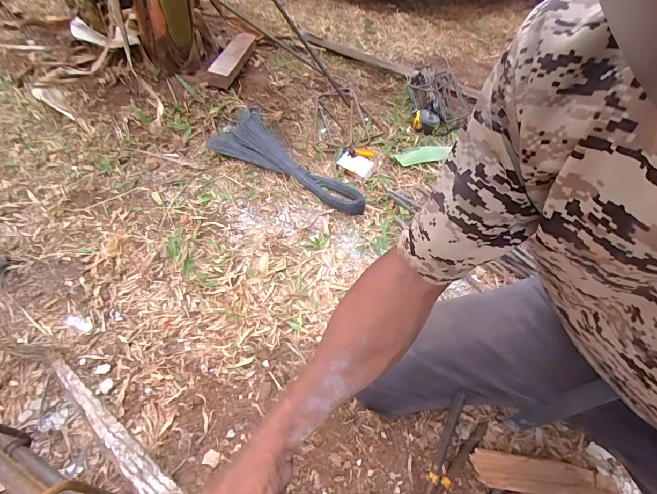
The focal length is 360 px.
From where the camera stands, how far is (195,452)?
22.31 inches

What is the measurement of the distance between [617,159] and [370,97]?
1.109 meters

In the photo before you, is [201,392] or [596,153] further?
[201,392]

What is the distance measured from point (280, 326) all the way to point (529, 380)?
0.429m

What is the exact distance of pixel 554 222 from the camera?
253 mm

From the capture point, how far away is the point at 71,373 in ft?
2.065

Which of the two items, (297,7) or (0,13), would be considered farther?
(297,7)

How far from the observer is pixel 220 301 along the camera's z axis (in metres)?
0.730

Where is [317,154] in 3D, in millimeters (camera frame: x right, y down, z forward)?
(-31, -259, 1009)

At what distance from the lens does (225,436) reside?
1.911 ft

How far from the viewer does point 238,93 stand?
1072mm

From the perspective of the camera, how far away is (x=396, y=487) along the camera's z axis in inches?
21.79

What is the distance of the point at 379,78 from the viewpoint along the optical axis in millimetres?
1287

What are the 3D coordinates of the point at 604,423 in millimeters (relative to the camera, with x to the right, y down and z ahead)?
(308, 197, 400)

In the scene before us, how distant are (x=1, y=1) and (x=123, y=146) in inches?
38.64

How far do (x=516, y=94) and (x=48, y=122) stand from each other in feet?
3.902

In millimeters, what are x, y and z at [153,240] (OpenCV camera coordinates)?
(-389, -16, 813)

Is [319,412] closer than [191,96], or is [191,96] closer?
[319,412]

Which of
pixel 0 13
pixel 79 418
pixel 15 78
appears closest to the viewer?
pixel 79 418

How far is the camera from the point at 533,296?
49.9cm

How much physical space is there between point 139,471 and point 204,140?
0.764 m

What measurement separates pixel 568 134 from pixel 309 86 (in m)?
1.090

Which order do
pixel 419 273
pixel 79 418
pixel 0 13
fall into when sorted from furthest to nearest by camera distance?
pixel 0 13
pixel 79 418
pixel 419 273
